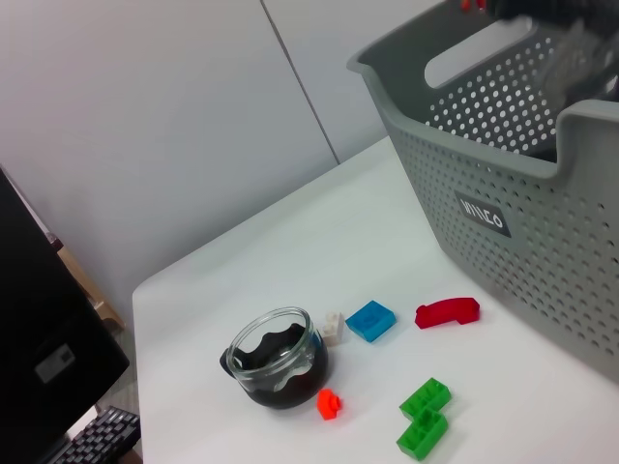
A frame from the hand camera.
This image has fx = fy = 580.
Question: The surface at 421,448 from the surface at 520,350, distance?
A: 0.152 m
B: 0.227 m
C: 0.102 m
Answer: C: 0.102 m

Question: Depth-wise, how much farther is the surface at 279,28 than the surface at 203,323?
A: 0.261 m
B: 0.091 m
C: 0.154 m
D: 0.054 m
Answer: C: 0.154 m

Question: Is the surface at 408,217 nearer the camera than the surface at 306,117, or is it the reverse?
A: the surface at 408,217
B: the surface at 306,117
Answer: A: the surface at 408,217

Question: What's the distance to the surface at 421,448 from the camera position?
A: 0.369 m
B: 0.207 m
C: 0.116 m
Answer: A: 0.369 m

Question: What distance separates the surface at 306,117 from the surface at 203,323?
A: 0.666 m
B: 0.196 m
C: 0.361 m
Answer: C: 0.361 m

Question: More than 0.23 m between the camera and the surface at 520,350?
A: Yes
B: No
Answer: A: Yes

